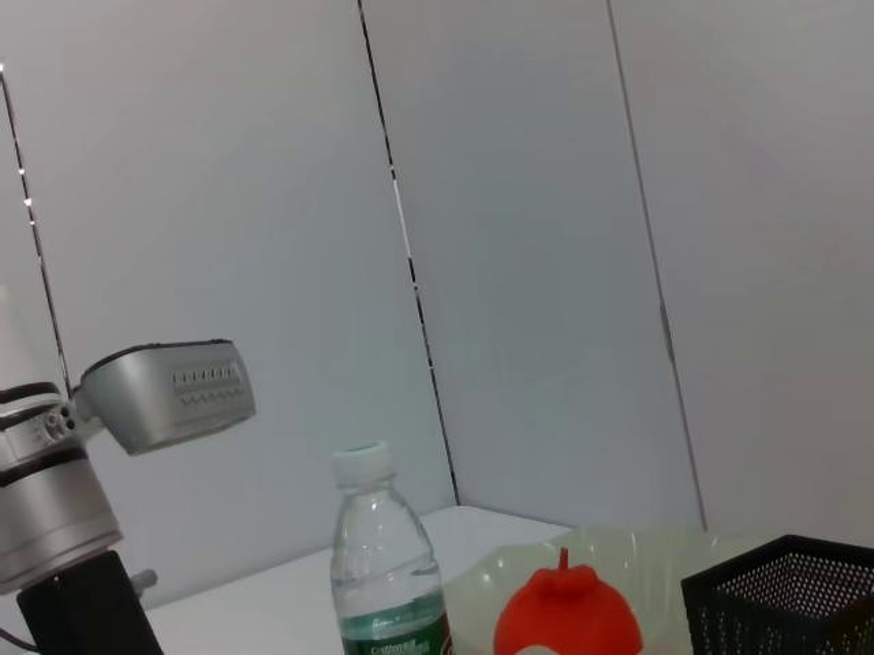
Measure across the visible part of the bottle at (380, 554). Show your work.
Actual span ~ 5.5 cm
Endpoints: (331, 562), (432, 546)
Span in the image = sqrt((432 - 331)**2 + (562 - 546)**2) = 102 px
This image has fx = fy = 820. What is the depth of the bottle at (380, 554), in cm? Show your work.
Distance = focal length * actual span / span in the image = 820 * 5.5 / 102 = 44.2 cm
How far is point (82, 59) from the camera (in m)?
0.85
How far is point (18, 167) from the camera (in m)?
0.81
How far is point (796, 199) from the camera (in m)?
0.56
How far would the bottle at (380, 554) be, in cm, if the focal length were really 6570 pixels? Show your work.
Distance = focal length * actual span / span in the image = 6570 * 5.5 / 102 = 354.3 cm
